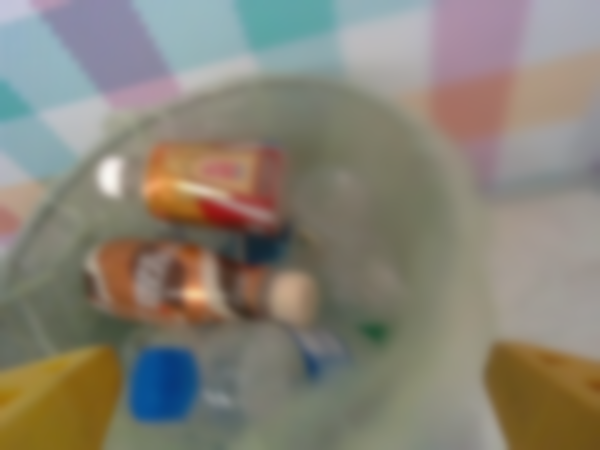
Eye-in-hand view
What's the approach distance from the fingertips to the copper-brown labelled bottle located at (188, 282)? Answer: 4.7 inches in the pointing direction.
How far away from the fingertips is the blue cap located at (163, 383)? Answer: The fingertips are 3.3 inches from the blue cap located at (163, 383).
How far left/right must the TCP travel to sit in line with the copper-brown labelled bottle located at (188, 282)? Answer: Probably 2.7 inches to the left.
